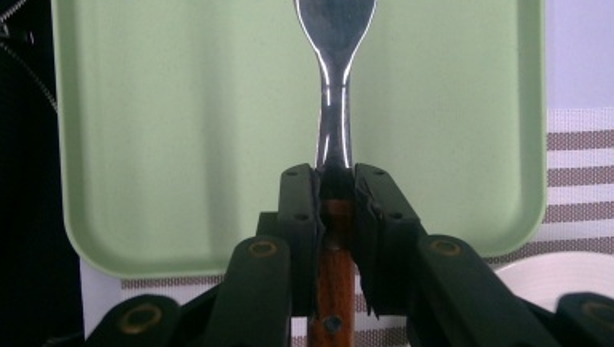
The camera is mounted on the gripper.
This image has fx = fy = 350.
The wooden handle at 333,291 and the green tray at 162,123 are 14.6 cm apart.
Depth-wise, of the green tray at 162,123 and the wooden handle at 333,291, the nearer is the wooden handle.
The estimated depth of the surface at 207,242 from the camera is 19.8 cm.
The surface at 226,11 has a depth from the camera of 19.3 cm.
